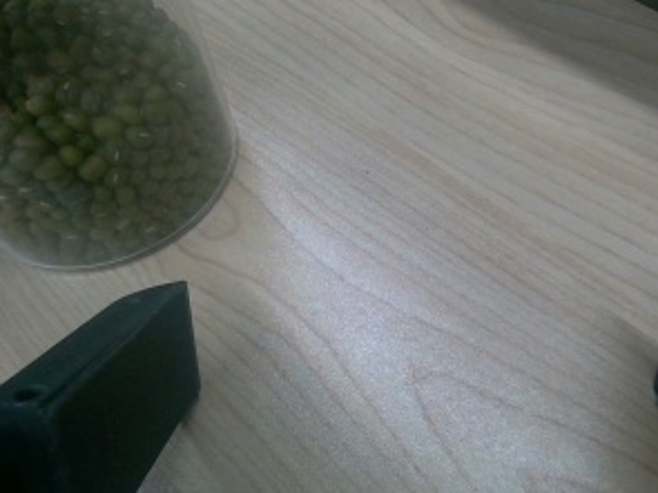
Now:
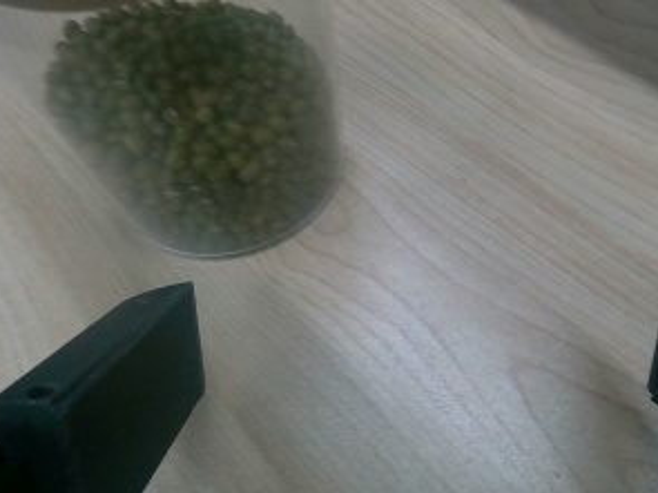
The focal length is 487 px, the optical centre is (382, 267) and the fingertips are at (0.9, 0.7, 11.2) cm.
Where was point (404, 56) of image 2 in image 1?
[309, 44]
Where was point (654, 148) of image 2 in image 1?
[574, 129]
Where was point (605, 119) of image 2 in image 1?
[522, 101]
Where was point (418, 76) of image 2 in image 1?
[322, 64]
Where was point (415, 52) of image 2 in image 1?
[321, 39]
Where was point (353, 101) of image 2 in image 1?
[249, 92]
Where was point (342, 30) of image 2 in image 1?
[242, 18]
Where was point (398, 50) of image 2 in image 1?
[302, 38]
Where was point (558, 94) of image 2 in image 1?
[473, 77]
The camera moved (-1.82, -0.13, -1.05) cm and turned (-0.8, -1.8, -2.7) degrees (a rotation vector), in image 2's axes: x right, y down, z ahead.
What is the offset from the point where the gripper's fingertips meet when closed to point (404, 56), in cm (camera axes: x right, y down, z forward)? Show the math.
Match in image 1: (309, 44)
Lens distortion: small
Without the rotation = (309, 44) rotated by (0.8, 1.8, 2.7) degrees = (335, 34)
Shift in x = 335 - 404 = -69 px
Pixels from centre = 335 - 382 = -47 px
Depth = (focal length * move right - pixels from centre * move ahead) / shift = (487 * (-1.82) - (-47) * (-1.05)) / (-69) = (-886.34 - 49.35) / (-69) = -935.69 / (-69) = 13.6 cm
Right of the camera = (x - centre x) * depth / focal length = (404 - 382) * 13.6 / 487 = 0.6 cm
Down from the camera = (y - centre y) * depth / focal length = (56 - 267) * 13.6 / 487 = -5.9 cm
From the fingertips = (right, down, depth) - fingertips = (0.6, -5.9, 13.6) - (0.9, 0.7, 11.2) = (-0.3, -6.6, 2.4) cm
Is that point where the fingertips would close? no
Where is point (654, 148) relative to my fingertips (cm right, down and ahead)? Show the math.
Match in image 1: (574, 129)
Lens distortion: small
Without the rotation = (574, 129) rotated by (0.8, 1.8, 2.7) degrees = (599, 129)
Shift in x = 599 - 654 = -55 px
Pixels from centre = 599 - 382 = 217 px
Depth = (focal length * move right - pixels from centre * move ahead) / shift = (487 * (-1.82) - 217 * (-1.05)) / (-55) = (-886.34 - (-227.85)) / (-55) = -658.49 / (-55) = 12.0 cm
Right of the camera = (x - centre x) * depth / focal length = (654 - 382) * 12.0 / 487 = 6.7 cm
Down from the camera = (y - centre y) * depth / focal length = (148 - 267) * 12.0 / 487 = -2.9 cm
From the fingertips = (right, down, depth) - fingertips = (6.7, -2.9, 12.0) - (0.9, 0.7, 11.2) = (5.8, -3.6, 0.8) cm
Is that point where the fingertips would close? no
